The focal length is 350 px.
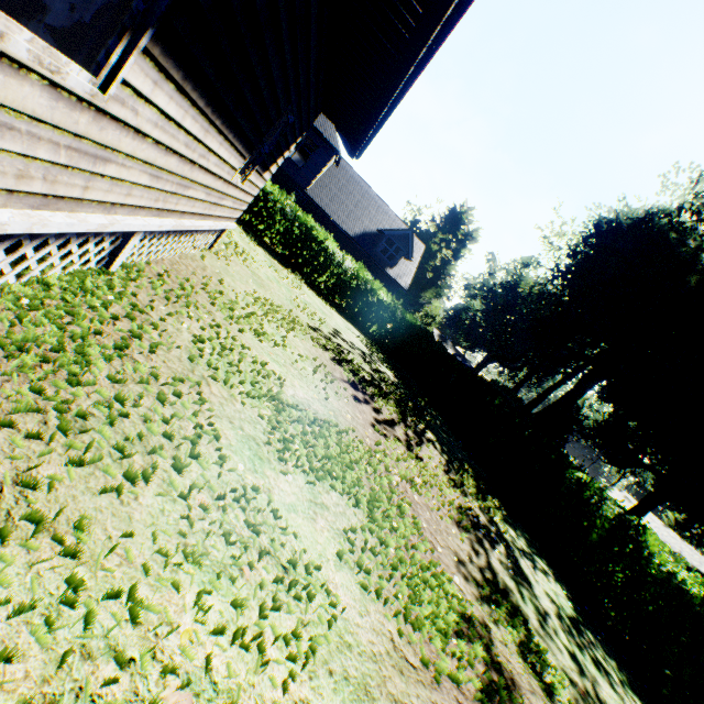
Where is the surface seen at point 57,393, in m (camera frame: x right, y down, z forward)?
(-2.14, 0.30, 2.56)

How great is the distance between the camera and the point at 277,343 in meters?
6.79

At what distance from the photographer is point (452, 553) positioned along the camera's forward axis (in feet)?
17.5

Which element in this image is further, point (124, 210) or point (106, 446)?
point (124, 210)

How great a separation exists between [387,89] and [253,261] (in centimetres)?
810

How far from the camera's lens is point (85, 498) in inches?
84.7

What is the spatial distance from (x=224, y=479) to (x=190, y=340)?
2087 mm

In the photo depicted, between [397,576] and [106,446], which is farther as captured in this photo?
[397,576]

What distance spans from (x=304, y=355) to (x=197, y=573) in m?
5.59

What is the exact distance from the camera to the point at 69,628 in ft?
5.40

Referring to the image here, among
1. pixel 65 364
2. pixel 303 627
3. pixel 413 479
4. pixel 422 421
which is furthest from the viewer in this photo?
pixel 422 421

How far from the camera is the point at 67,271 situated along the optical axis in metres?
3.69

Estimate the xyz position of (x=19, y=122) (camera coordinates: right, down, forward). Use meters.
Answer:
(-1.79, -1.24, 1.90)

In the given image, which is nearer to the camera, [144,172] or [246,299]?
[144,172]

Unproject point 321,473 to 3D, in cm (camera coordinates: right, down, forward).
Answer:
(-38, 153, 442)

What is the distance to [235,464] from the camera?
11.3 feet

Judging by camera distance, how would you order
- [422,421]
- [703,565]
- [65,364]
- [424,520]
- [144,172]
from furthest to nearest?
[703,565] → [422,421] → [424,520] → [144,172] → [65,364]

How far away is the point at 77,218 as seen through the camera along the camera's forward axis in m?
2.87

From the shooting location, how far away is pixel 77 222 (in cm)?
282

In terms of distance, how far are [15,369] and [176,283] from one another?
11.5ft

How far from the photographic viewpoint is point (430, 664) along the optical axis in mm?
3002

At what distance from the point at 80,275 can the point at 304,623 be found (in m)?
4.09

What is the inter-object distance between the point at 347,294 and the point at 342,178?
14.9 metres
